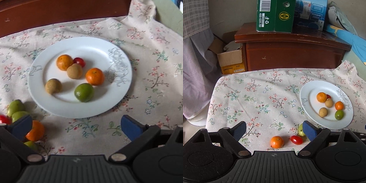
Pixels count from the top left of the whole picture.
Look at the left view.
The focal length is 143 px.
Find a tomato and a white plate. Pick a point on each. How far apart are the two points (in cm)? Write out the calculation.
Tomato: at (3, 119), depth ~ 22.6 cm
White plate: at (97, 49), depth ~ 31.1 cm
Difference in the image plane ~ 22.6 cm
Depth difference = 31.1 - 22.6 = 8.5 cm
Total distance = sqrt(difference in the image plane**2 + depth difference**2) = sqrt(22.6**2 + 8.5**2) = 24.1 cm
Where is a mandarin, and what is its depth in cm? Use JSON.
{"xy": [38, 131], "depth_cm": 20.0}
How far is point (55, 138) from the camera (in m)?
0.211
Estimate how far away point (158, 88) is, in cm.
23.5
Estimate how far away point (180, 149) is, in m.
0.053
